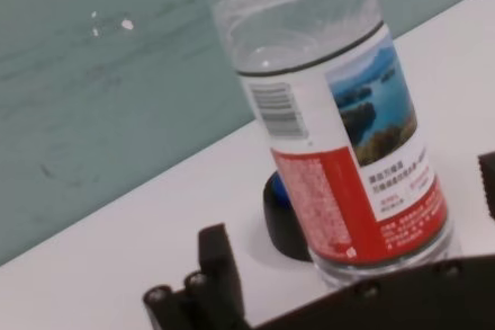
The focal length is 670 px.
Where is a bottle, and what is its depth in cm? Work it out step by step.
Location: (305, 37)
Edges: (233, 64), (378, 8)
Span in the image = √((378 − 233)² + (64 − 8)²) = 155 px
Physical span ≈ 6.1 cm
Depth = focal length × physical span ÷ span in the image = 670 × 6.1 ÷ 155 = 26.4 cm
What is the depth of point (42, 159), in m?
0.52
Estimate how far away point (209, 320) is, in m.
0.17
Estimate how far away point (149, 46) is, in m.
0.55
